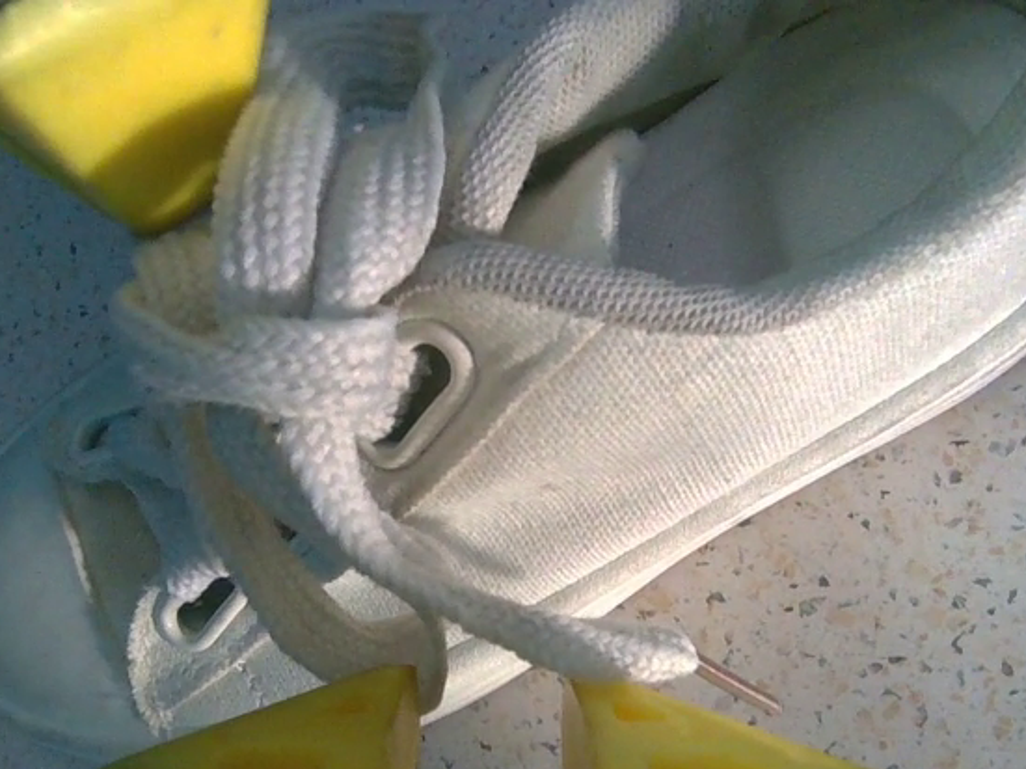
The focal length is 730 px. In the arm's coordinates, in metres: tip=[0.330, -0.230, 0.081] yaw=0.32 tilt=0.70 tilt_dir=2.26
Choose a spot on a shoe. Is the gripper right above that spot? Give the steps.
Shoe: pixel (483, 349)
Going straight down, the gripper lands at: (583, 654)
Gap right in the image ≈ 0.004 m
Gap up in the image ≈ 0.044 m
Image right, in the arm's axes = (cos(yaw), sin(yaw)) = (cos(0.32), sin(0.32)) = (0.949, 0.315)
Image up, in the arm's axes = (-sin(yaw), cos(yaw)) = (-0.315, 0.949)
Move = gap right × image right + gap up × image up = 0.004 × (0.949, 0.315) + 0.044 × (-0.315, 0.949) = (-0.010, 0.043) m
Target = tip + move = (0.330, -0.230) + (-0.010, 0.043) = (0.320, -0.187) m
Distance to move = √((-0.010)² + 0.043²) = 0.044 m
Lined up (within 0.02 m)? 0.044 ≥ 0.02, so no
